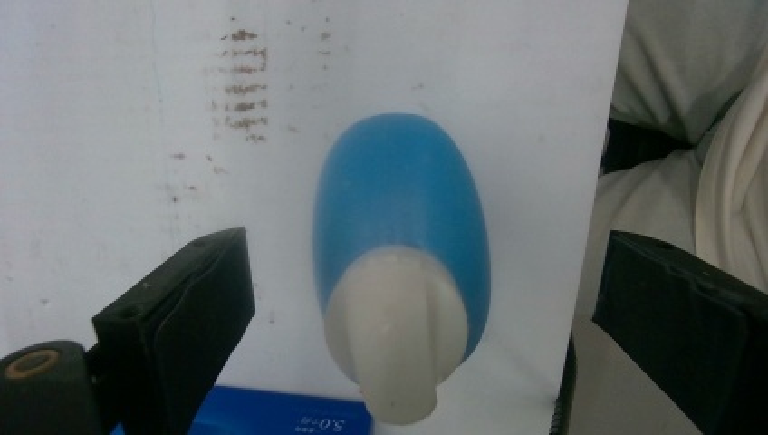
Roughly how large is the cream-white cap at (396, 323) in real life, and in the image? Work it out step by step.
Actual size ≈ 3.3 cm
Edges: (355, 261), (437, 384)
Size in pixels = √((437 - 355)² + (384 - 261)²) = 148 px
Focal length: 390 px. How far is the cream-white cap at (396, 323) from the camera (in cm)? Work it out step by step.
Depth = focal length · actual size / size in pixels = 390 · 3.3 / 148 = 8.7 cm
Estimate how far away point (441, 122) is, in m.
0.258
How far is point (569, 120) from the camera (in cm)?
25.0
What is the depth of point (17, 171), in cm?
29.1
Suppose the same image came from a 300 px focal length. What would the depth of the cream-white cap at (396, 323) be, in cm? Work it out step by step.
Depth = focal length · actual size / size in pixels = 300 · 3.3 / 148 = 6.7 cm
